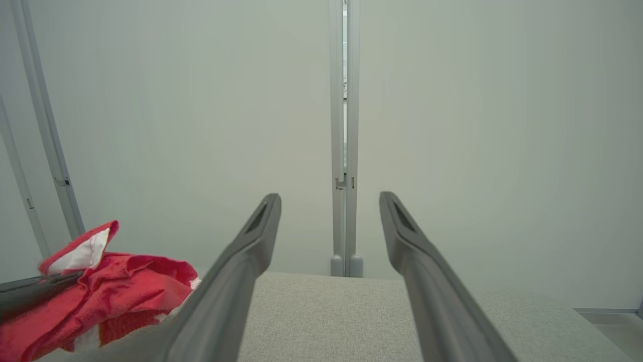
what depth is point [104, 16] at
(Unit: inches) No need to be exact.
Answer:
28
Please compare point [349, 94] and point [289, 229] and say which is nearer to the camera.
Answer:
point [349, 94]
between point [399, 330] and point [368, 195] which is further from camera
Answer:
point [368, 195]
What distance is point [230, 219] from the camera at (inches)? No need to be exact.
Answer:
32
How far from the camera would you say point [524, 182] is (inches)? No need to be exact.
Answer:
27
